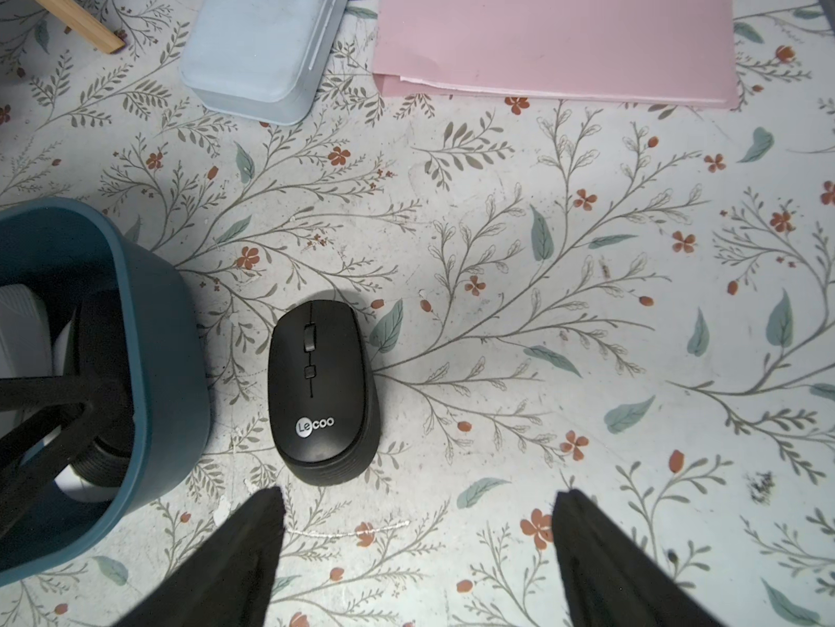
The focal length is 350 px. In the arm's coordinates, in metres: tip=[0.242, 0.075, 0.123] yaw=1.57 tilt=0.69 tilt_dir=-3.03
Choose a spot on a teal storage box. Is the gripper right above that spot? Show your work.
Teal storage box: pixel (163, 354)
Going straight down, the gripper lands at: (441, 445)
Error right in the picture ~ -0.138 m
Error up in the picture ~ 0.045 m
Picture right, in the arm's axes = (cos(yaw), sin(yaw)) = (cos(1.57), sin(1.57)) = (0.001, 1.000)
Picture up, in the arm's axes = (-sin(yaw), cos(yaw)) = (-1.000, 0.001)
Move = error right * picture right + error up * picture up = -0.138 * (0.001, 1.000) + 0.045 * (-1.000, 0.001) = (-0.045, -0.138) m
Target = tip + move = (0.242, 0.075) + (-0.045, -0.138) = (0.197, -0.063) m
Distance to move = sqrt((-0.045)**2 + (-0.138)**2) = 0.145 m
Lined up (within 0.02 m)? 0.145 >= 0.02, so no
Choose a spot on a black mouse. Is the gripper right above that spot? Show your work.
Black mouse: pixel (97, 335)
Going straight down, the gripper lands at: (441, 445)
Error right in the picture ~ -0.183 m
Error up in the picture ~ 0.055 m
Picture right, in the arm's axes = (cos(yaw), sin(yaw)) = (cos(1.57), sin(1.57)) = (0.001, 1.000)
Picture up, in the arm's axes = (-sin(yaw), cos(yaw)) = (-1.000, 0.001)
Move = error right * picture right + error up * picture up = -0.183 * (0.001, 1.000) + 0.055 * (-1.000, 0.001) = (-0.055, -0.183) m
Target = tip + move = (0.242, 0.075) + (-0.055, -0.183) = (0.187, -0.108) m
Distance to move = sqrt((-0.055)**2 + (-0.183)**2) = 0.191 m
Lined up (within 0.02 m)? 0.191 >= 0.02, so no
